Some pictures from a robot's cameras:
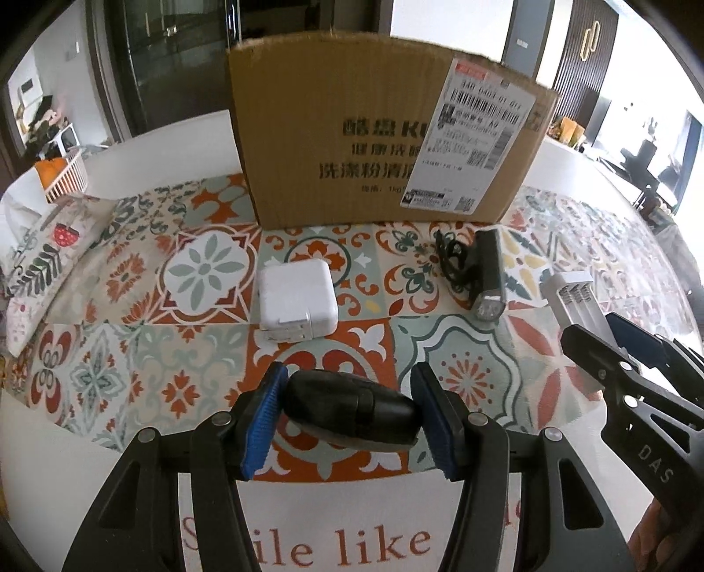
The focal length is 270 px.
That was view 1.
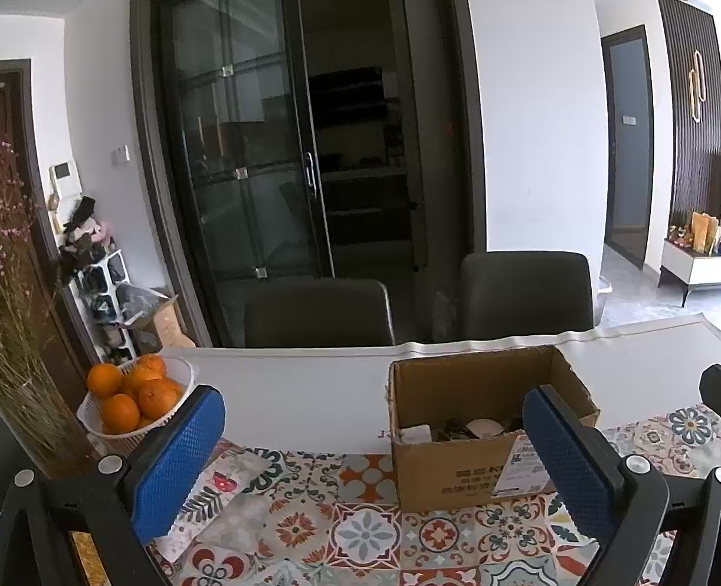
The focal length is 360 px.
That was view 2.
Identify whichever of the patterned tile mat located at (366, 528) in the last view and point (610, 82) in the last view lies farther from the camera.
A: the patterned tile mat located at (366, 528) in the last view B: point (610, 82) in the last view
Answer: B
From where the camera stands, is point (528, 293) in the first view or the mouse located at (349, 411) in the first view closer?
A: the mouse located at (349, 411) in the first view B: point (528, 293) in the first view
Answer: A
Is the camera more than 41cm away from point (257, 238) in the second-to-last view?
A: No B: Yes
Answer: A
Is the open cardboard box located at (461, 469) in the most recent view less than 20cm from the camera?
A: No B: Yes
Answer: A
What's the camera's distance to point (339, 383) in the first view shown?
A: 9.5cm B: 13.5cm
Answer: A
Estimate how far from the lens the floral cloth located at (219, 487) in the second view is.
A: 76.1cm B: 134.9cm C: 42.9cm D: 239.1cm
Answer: C
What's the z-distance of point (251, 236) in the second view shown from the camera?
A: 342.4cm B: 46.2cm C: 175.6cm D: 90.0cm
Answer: C
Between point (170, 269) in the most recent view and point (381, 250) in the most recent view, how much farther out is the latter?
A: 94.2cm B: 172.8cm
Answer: B
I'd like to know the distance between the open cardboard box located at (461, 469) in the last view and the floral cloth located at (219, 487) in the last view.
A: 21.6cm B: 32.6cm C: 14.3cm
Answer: B
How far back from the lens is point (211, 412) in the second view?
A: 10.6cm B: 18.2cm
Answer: A
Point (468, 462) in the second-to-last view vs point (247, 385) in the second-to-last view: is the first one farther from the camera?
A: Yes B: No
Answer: B
